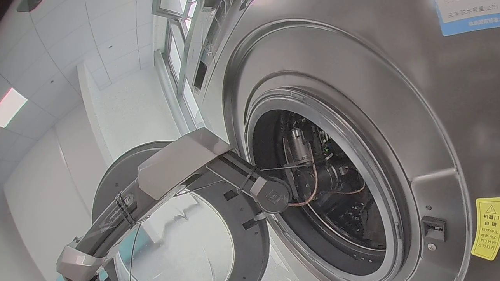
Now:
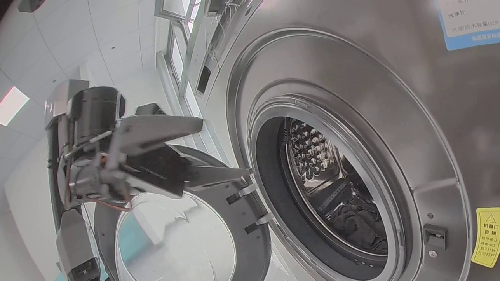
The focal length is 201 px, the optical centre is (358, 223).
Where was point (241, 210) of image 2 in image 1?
[239, 206]
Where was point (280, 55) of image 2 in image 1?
[276, 48]
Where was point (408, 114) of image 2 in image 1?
[405, 104]
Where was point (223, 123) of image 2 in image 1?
[220, 118]
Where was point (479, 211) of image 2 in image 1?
[479, 201]
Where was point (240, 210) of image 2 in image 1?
[238, 206]
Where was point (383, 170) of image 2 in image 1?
[380, 163]
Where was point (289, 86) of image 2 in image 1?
[285, 79]
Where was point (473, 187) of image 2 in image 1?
[472, 180]
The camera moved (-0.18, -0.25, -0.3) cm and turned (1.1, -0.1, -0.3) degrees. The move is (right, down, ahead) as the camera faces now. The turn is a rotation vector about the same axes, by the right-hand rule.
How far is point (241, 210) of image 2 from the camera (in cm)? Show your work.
Match in image 1: (239, 206)
Lens distortion: too large to triangulate
Estimated depth: about 39.4 cm
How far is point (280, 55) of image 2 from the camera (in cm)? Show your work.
Match in image 1: (276, 48)
Lens distortion: too large to triangulate
Estimated depth: about 15.5 cm
